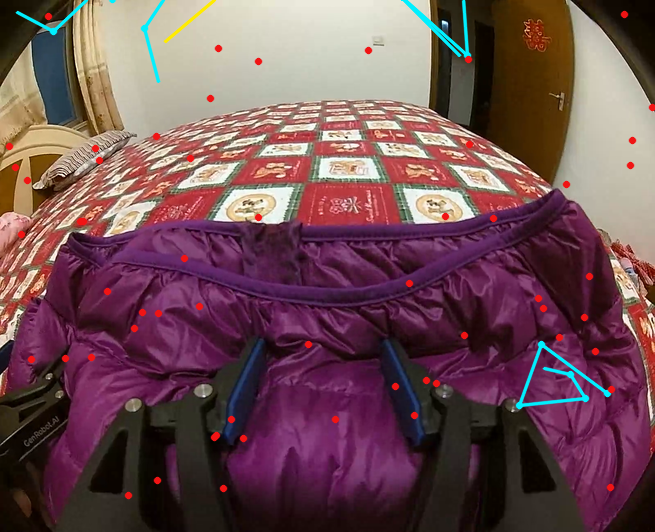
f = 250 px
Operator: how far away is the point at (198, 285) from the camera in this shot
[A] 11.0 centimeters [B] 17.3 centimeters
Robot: [A] 11.0 centimeters
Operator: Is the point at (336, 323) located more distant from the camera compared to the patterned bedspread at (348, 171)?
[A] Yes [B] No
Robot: [B] No
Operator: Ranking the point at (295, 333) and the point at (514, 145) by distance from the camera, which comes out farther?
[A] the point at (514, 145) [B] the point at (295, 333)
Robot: [A] the point at (514, 145)
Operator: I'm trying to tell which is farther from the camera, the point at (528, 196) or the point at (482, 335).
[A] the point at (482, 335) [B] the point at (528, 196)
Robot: [B] the point at (528, 196)
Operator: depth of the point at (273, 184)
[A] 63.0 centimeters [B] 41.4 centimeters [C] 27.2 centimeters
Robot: [C] 27.2 centimeters
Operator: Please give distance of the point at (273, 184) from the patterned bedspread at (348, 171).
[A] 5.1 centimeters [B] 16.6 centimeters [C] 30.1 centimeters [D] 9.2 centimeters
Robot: [D] 9.2 centimeters
